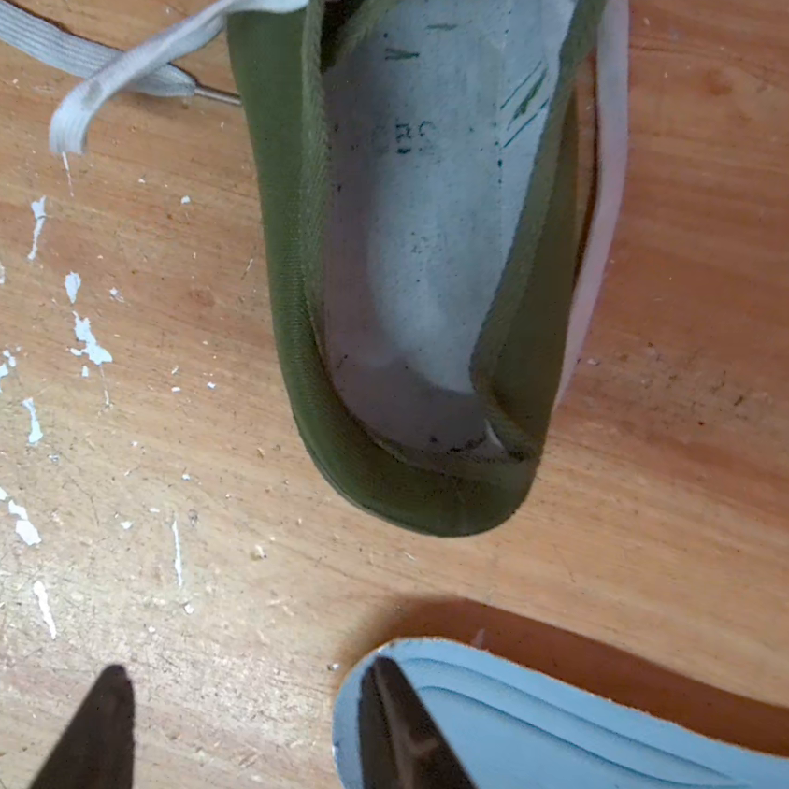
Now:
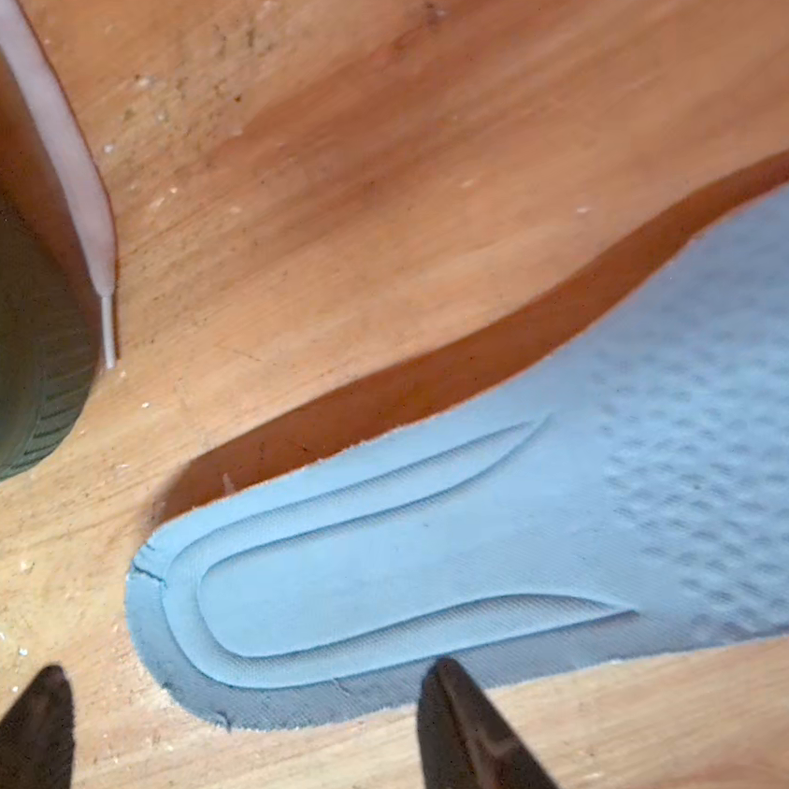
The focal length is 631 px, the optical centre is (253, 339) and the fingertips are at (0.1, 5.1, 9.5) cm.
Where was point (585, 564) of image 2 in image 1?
out of view
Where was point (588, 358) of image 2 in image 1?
out of view
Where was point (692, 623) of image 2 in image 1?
out of view
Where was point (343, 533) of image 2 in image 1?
[556, 746]
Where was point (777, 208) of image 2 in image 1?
out of view
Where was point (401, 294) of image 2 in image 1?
[699, 628]
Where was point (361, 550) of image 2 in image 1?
[557, 766]
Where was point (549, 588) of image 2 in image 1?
out of view
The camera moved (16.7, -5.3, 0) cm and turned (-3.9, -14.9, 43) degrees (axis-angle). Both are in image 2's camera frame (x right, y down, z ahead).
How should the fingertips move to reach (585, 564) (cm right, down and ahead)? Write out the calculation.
Match in image 1: out of view, so can't triangulate
Depth by eye ≈ 15.0 cm
Right of the camera ≈ 7.9 cm
Down from the camera ≈ 5.0 cm
Offset = (right, down, depth) − fingertips = (7.9, 5.0, 15.0) − (0.1, 5.1, 9.5) = (7.8, -0.1, 5.5) cm
Between the fingers? no
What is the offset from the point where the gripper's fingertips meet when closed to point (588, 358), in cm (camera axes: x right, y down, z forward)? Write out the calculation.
Match in image 1: out of view, so can't triangulate
Depth by eye ≈ 13.8 cm
Right of the camera = (x − centre x) × depth / focal length = (588 − 253) × 13.8 / 631 = 7.3 cm
Down from the camera = (y − centre y) × depth / focal length = (358 − 339) × 13.8 / 631 = 0.4 cm
Offset = (right, down, depth) − fingertips = (7.3, 0.4, 13.8) − (0.1, 5.1, 9.5) = (7.2, -4.7, 4.3) cm
Between the fingers? no
